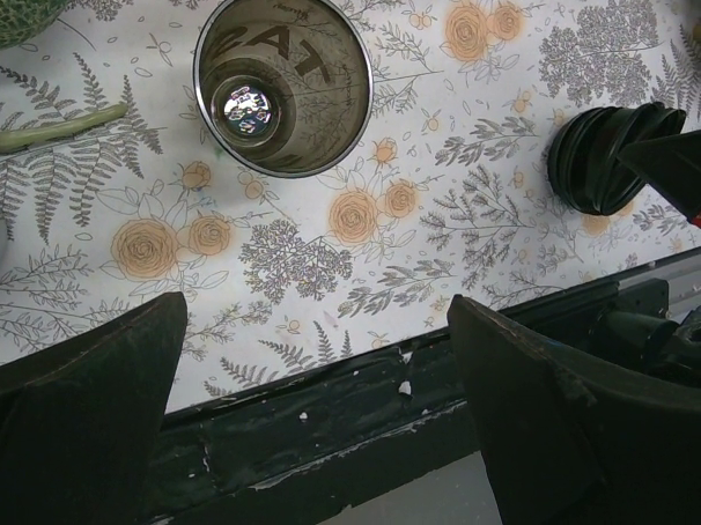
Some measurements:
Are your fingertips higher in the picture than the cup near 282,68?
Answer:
No.
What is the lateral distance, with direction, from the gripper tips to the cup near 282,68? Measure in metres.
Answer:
0.024 m to the left, more or less.
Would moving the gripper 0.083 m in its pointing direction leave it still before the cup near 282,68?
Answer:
yes
